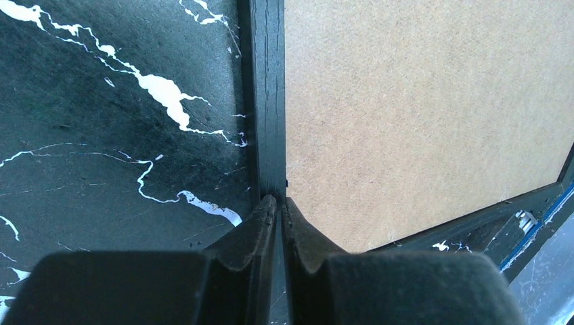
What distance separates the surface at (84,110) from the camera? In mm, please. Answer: ~114 millimetres
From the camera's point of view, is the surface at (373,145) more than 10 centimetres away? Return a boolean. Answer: True
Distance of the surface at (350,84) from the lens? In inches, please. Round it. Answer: ~6 inches
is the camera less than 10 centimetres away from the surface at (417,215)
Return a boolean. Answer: False
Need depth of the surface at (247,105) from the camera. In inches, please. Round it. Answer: ~5 inches
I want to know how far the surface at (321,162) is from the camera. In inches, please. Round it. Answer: ~6 inches
